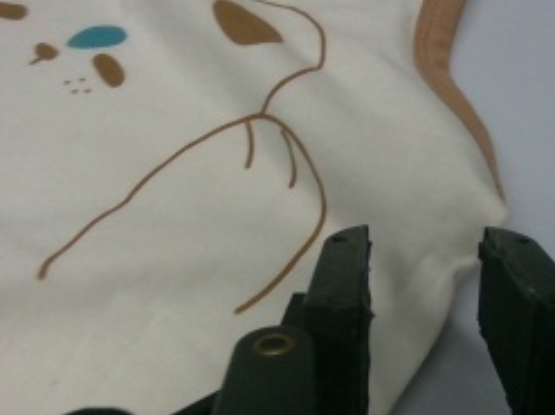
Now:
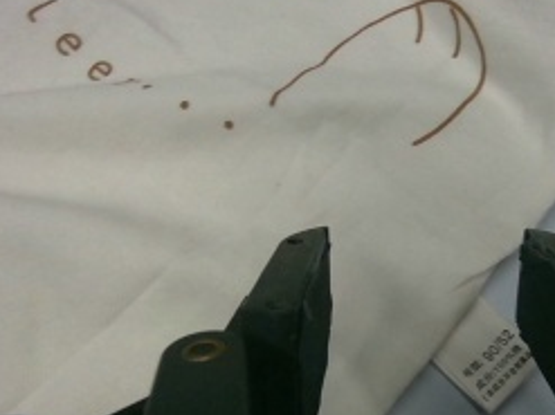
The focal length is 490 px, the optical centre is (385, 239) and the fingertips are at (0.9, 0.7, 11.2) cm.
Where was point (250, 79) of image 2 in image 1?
[24, 231]
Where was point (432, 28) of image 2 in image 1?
[265, 148]
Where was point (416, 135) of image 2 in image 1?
[240, 300]
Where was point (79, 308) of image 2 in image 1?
out of view
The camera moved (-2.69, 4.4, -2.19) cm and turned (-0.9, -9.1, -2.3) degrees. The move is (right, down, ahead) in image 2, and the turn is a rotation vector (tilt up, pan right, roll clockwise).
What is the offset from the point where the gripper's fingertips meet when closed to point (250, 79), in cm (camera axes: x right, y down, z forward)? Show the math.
In image 1: (24, 231)
Lens distortion: small
With the camera's turn undone = (24, 231) rotated by (0.9, 9.1, 2.3) degrees = (133, 213)
Shift in y = 213 - 79 = 134 px
Pixels from centre = 213 - 239 = -26 px
Depth = (focal length × move down - pixels from centre × move ahead) / shift = (490 × 4.4 - (-26) × (-2.19)) / 134 = (2156 - 56.94) / 134 = 2099.06 / 134 = 15.7 cm
Right of the camera = (x - centre x) × depth / focal length = (250 - 385) × 15.7 / 490 = -4.3 cm
Down from the camera = (y - centre y) × depth / focal length = (79 - 239) × 15.7 / 490 = -5.1 cm
From the fingertips = (right, down, depth) - fingertips = (-4.3, -5.1, 15.7) - (0.9, 0.7, 11.2) = (-5.2, -5.8, 4.5) cm
Would closing now pinch that exact spot? no
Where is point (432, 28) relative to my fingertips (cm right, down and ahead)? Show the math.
In image 1: (265, 148)
Lens distortion: small
With the camera's turn undone = (265, 148) rotated by (0.9, 9.1, 2.3) degrees = (349, 139)
Shift in y = 139 - 28 = 111 px
Pixels from centre = 139 - 239 = -100 px
Depth = (focal length × move down - pixels from centre × move ahead) / shift = (490 × 4.4 - (-100) × (-2.19)) / 111 = (2156 - 219) / 111 = 1937 / 111 = 17.5 cm
Right of the camera = (x - centre x) × depth / focal length = (432 - 385) × 17.5 / 490 = 1.7 cm
Down from the camera = (y - centre y) × depth / focal length = (28 - 239) × 17.5 / 490 = -7.5 cm
From the fingertips = (right, down, depth) - fingertips = (1.7, -7.5, 17.5) - (0.9, 0.7, 11.2) = (0.8, -8.2, 6.3) cm
Would closing now pinch that exact spot? no
